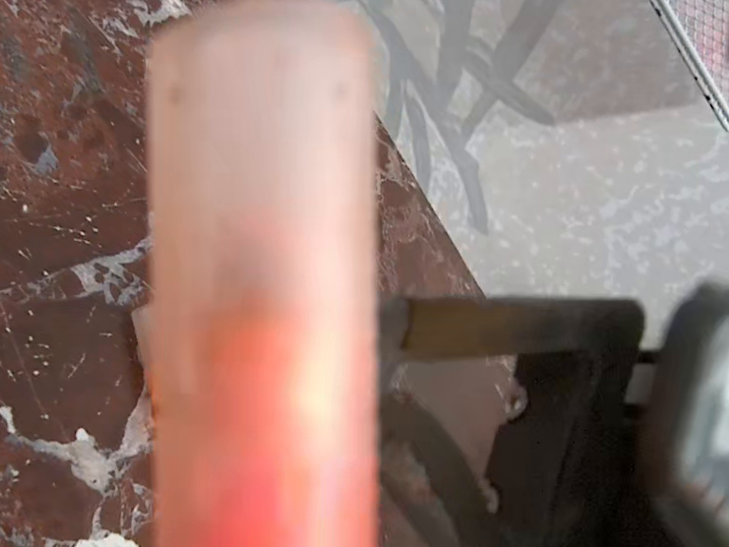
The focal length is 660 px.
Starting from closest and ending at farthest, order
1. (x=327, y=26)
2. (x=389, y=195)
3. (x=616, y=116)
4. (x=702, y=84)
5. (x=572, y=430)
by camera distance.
(x=327, y=26) → (x=572, y=430) → (x=702, y=84) → (x=389, y=195) → (x=616, y=116)

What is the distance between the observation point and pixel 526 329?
0.122 m

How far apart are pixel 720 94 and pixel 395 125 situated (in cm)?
27.8

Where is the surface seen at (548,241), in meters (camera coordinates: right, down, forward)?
(0.156, -0.022, 0.619)

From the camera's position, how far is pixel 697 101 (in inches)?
21.65

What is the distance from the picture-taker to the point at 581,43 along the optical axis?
57.2cm

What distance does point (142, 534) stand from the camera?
24.2 centimetres

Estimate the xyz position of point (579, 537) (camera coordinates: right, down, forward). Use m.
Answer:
(0.041, 0.049, 0.132)

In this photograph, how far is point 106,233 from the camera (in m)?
0.298

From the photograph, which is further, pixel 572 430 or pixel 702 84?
pixel 702 84

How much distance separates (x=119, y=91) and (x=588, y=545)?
30.9 cm

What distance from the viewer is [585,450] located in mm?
133

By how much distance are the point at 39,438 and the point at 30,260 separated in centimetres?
7.2

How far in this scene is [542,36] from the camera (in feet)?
1.908

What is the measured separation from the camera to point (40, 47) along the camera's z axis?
319mm

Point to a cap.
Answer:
(260,173)

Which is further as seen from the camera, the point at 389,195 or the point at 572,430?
the point at 389,195

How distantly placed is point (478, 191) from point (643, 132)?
0.135m
